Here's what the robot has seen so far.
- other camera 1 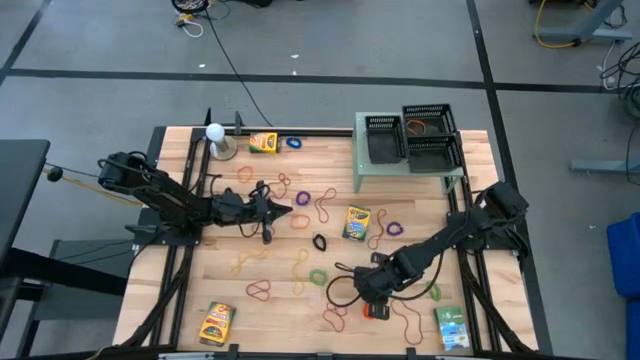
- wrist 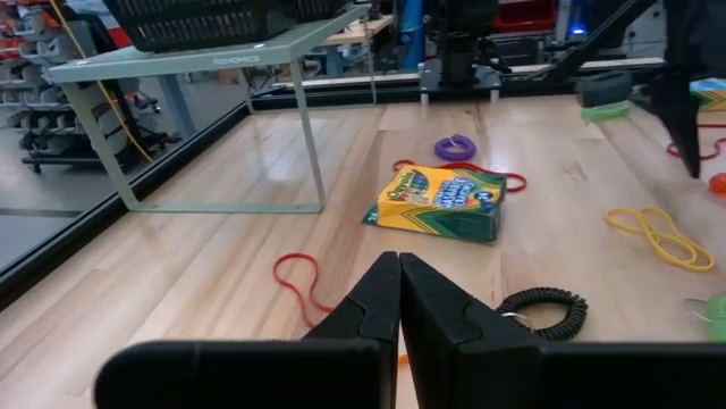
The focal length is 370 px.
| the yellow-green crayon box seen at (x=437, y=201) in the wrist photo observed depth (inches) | 12.1 |
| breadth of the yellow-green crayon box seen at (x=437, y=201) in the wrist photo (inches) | 3.9 |
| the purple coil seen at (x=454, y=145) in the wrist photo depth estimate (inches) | 17.1 |
